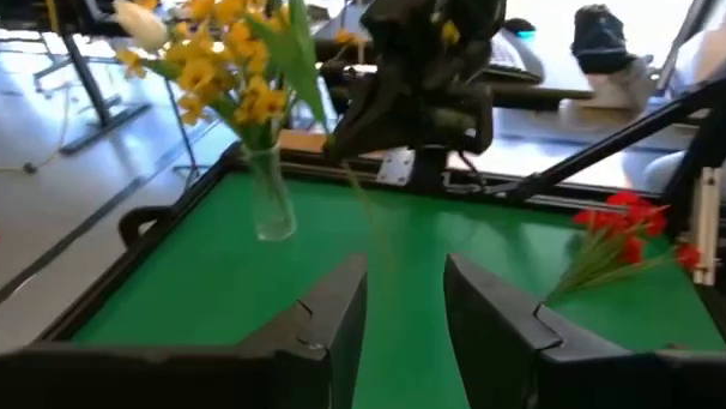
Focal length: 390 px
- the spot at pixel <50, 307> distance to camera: 154.4 cm
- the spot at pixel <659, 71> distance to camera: 281.0 cm
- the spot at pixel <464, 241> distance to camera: 55.3 cm
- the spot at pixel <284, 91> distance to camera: 38.0 cm
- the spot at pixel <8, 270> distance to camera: 171.0 cm
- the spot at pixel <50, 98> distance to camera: 316.5 cm
